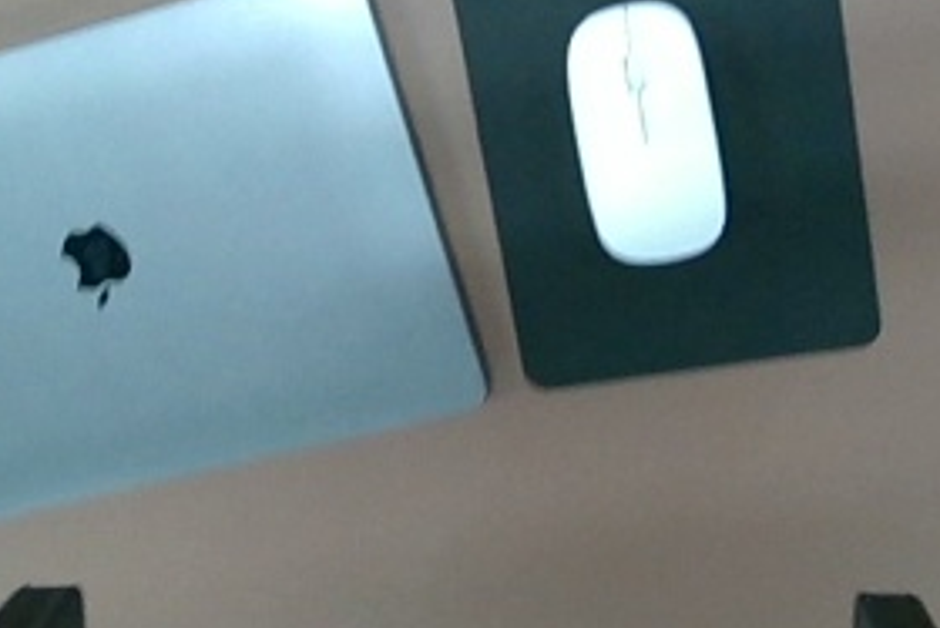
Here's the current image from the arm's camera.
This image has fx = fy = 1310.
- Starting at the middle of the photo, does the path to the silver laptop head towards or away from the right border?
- Away from
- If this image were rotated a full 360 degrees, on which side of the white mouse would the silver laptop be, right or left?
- Left
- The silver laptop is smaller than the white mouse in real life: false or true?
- False
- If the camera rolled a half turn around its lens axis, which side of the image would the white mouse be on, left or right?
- Left
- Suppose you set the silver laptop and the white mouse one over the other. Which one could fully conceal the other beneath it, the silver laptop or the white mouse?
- The silver laptop
